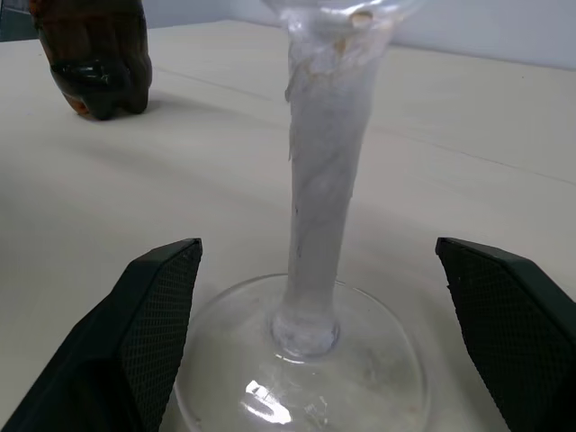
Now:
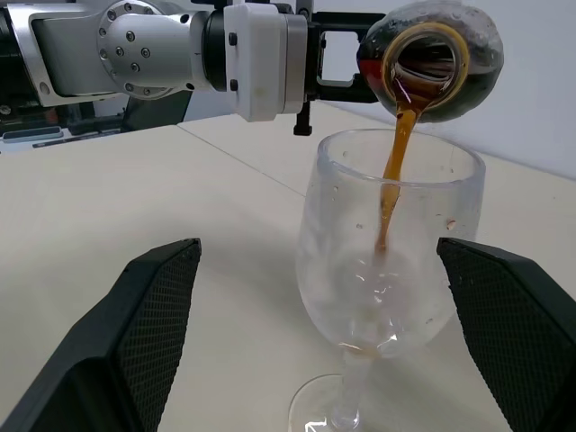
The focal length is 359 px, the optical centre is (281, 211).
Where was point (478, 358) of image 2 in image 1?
on the gripper
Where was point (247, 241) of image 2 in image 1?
[142, 141]
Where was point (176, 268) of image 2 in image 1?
on the gripper
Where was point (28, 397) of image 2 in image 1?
on the gripper
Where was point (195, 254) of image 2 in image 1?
on the gripper
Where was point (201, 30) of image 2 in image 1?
out of view
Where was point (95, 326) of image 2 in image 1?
on the gripper
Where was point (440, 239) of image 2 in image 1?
on the gripper
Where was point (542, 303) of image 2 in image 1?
on the gripper
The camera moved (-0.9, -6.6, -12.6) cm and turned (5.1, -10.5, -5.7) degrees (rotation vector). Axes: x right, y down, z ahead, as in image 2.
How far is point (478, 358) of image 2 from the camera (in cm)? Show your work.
In image 1: it moves with the camera, so can't triangulate
Depth by eye ≈ 8.2 cm
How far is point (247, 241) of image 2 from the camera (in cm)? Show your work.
In image 1: (142, 141)
Lens distortion: small
Corrected for the turn = (142, 141) rotated by (-5.1, 10.5, 5.7) degrees = (220, 167)
Parallax in y = 167 − 241 = -74 px
Pixels from centre = 167 − 211 = -44 px
Depth = (focal length × move down − pixels from centre × move ahead) ÷ parallax = (359 × (-6.6) − (-44) × (-12.6)) ÷ (-74) = (-2369.4 − 554.4) ÷ (-74) = -2923.8 ÷ (-74) = 39.5 cm
